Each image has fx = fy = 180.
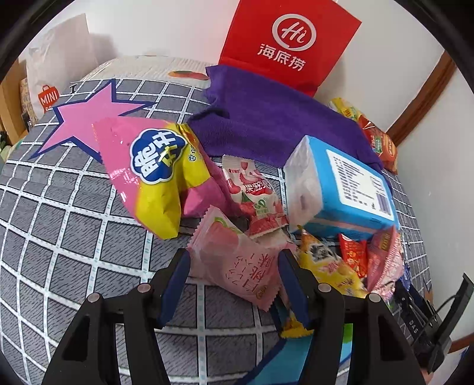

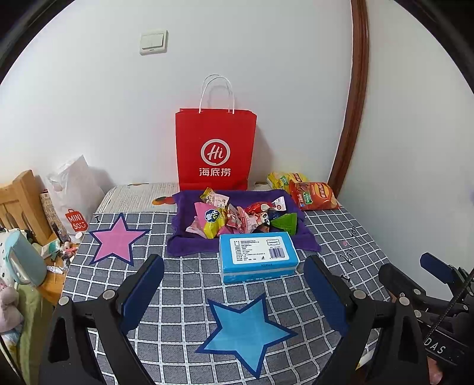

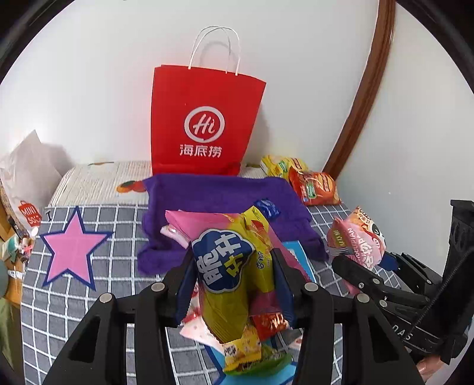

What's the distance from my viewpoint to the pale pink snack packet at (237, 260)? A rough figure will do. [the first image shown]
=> about 118 mm
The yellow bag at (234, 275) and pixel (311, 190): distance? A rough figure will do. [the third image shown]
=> about 445 mm
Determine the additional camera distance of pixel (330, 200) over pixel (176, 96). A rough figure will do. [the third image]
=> about 221 mm
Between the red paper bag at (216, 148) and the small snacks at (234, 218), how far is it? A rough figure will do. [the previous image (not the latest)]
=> about 207 mm
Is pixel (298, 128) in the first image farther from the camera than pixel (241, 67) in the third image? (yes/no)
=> no
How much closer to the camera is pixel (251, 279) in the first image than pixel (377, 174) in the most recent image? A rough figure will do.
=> 409 mm
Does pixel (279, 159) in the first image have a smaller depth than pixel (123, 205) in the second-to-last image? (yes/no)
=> yes
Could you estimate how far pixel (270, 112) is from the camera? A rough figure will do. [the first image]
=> about 272 mm
